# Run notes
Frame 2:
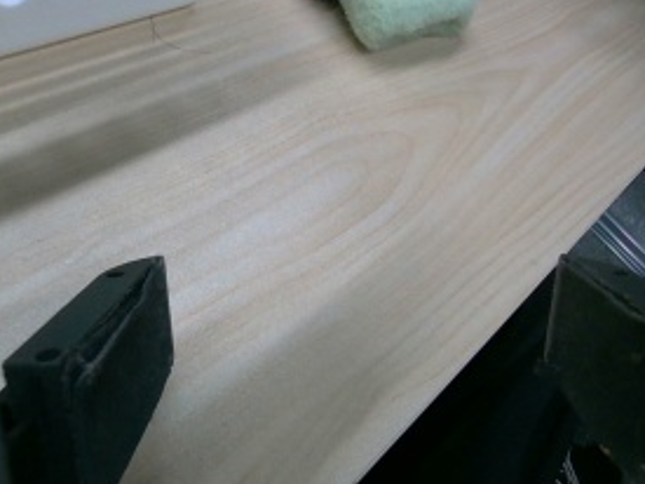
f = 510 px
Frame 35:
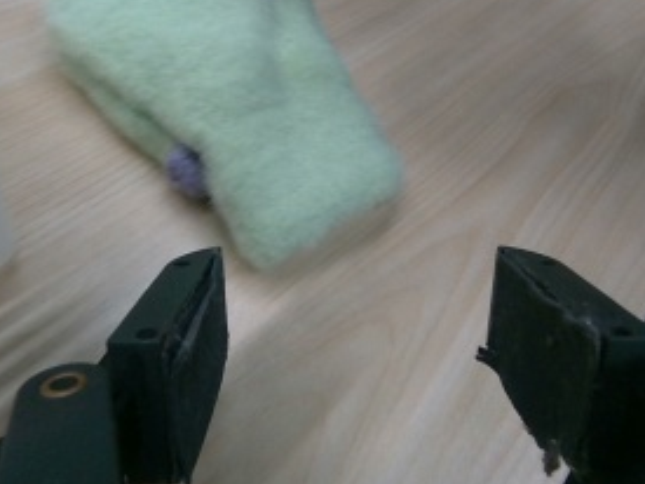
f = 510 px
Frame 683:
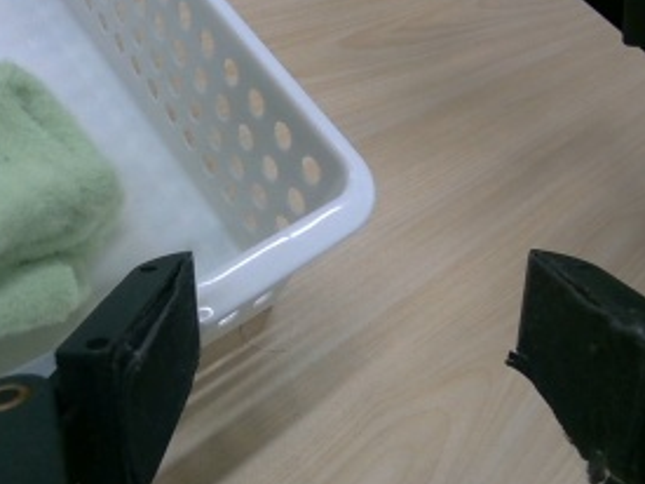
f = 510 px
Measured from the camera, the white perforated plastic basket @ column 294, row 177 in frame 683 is 16.4 cm away.
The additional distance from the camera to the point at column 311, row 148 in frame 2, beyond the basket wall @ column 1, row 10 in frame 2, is 3.4 cm.
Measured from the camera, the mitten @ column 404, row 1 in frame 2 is 17.4 cm away.
